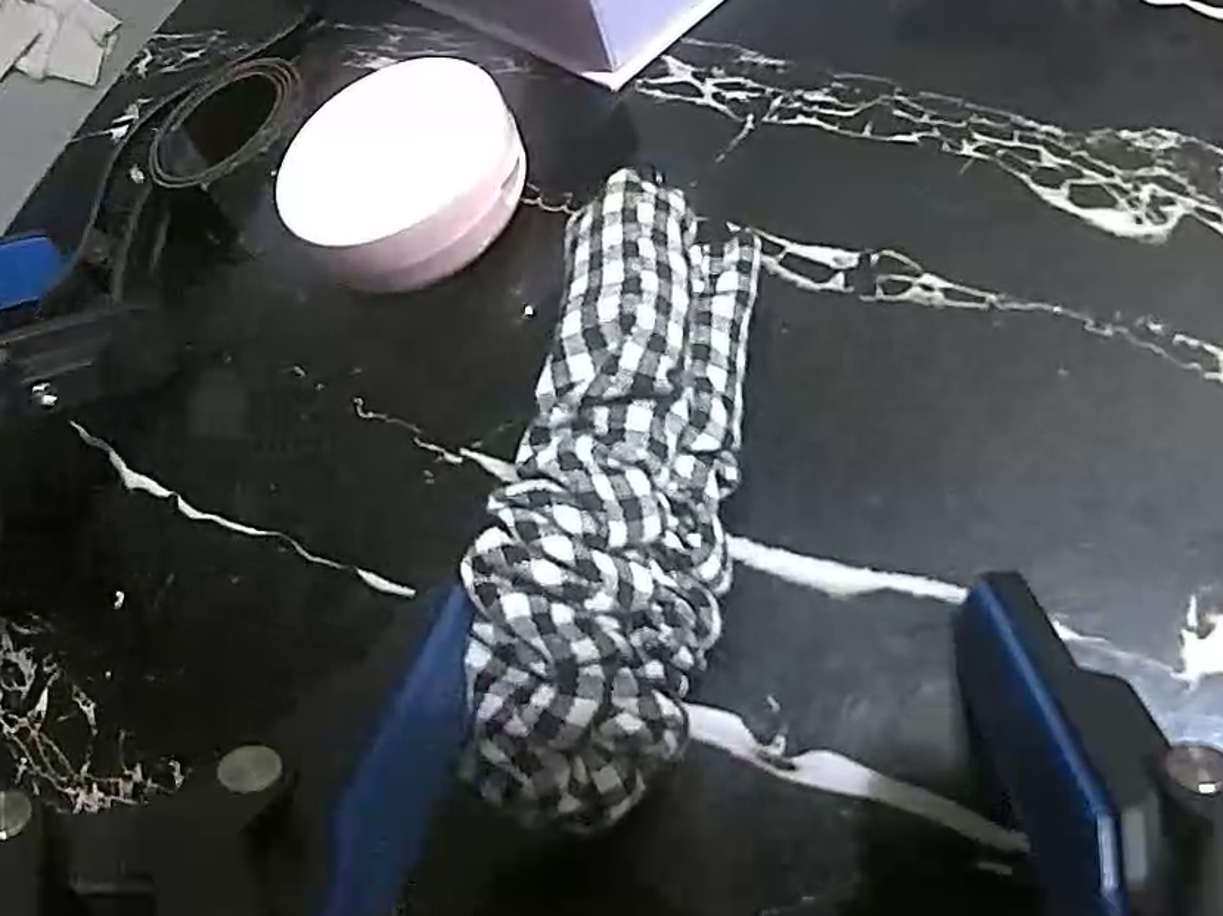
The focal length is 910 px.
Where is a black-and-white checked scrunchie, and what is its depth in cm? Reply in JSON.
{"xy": [593, 576], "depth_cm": 11.4}
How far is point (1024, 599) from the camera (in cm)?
10.9
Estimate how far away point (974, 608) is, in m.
0.11
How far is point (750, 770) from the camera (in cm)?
12.0
